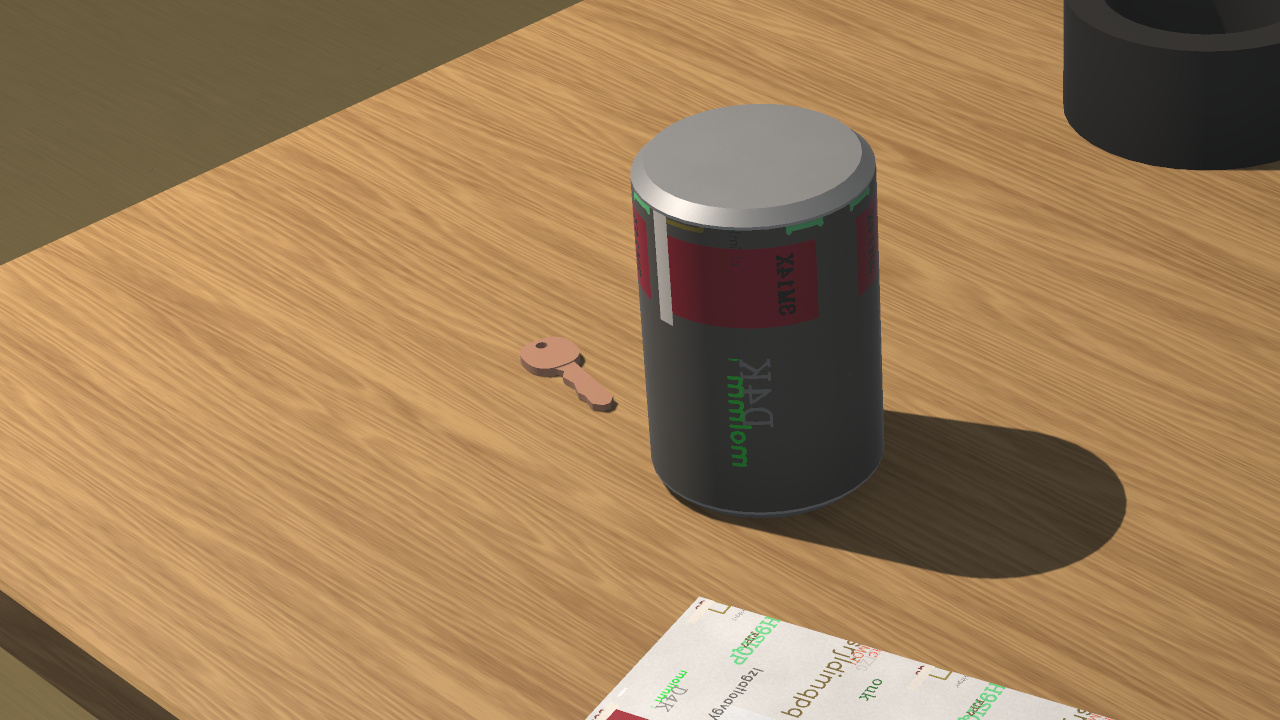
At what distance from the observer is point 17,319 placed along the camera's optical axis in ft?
3.728

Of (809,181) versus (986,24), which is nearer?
(809,181)

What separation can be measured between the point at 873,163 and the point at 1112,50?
22.5 cm

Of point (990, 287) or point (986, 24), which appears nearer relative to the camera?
point (990, 287)

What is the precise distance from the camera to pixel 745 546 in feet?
3.253

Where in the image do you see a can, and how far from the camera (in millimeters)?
(760, 308), 959 millimeters

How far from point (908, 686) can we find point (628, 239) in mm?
297

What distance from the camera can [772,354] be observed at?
967 mm

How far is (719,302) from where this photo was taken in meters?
0.960

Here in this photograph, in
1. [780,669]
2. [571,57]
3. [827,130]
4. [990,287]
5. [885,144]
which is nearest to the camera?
[780,669]

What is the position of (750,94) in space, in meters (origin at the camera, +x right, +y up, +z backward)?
(0.043, 0.102, -1.246)

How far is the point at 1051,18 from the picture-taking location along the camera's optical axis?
4.215ft

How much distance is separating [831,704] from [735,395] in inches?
4.63

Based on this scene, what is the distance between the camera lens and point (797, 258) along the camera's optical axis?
0.952m

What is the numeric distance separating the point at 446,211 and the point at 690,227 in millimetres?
248

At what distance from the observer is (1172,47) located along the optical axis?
3.777ft

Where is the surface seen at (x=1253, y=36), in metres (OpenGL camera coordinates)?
(0.219, 0.115, -1.155)

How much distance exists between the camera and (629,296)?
1.123m
